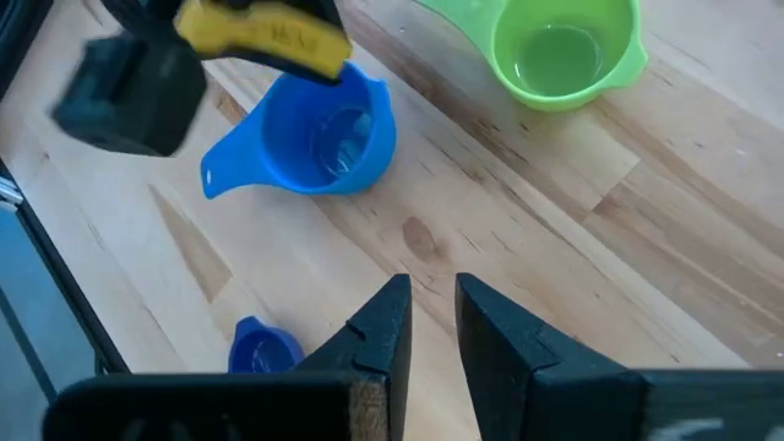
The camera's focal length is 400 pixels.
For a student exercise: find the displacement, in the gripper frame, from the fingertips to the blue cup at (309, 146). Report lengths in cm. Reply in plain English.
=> Head 7.0 cm left, 1.1 cm up and 16.4 cm forward.
